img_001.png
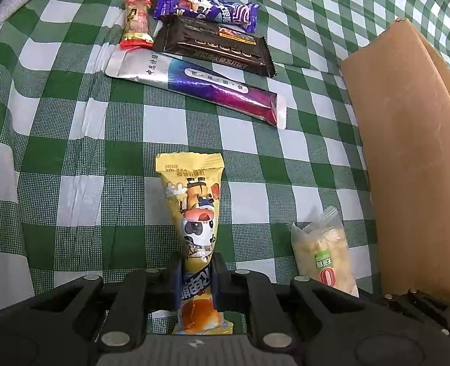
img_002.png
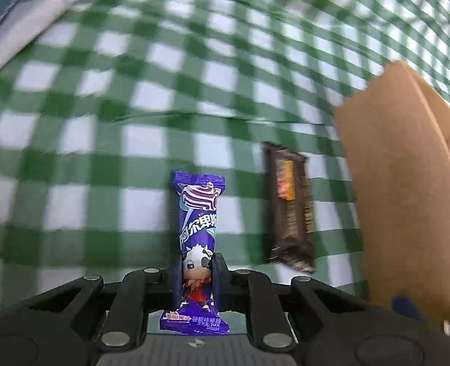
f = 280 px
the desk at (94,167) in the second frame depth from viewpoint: 183 mm
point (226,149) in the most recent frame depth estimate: 246 mm
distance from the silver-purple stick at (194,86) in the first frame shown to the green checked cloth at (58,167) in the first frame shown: 119 mm
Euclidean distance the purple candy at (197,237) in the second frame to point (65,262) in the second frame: 87 mm
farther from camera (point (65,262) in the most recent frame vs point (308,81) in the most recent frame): point (308,81) in the most recent frame
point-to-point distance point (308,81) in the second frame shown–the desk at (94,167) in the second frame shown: 303 mm
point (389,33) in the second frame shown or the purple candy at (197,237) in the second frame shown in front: the purple candy at (197,237) in the second frame shown
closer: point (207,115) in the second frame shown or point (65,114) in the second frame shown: point (65,114) in the second frame shown
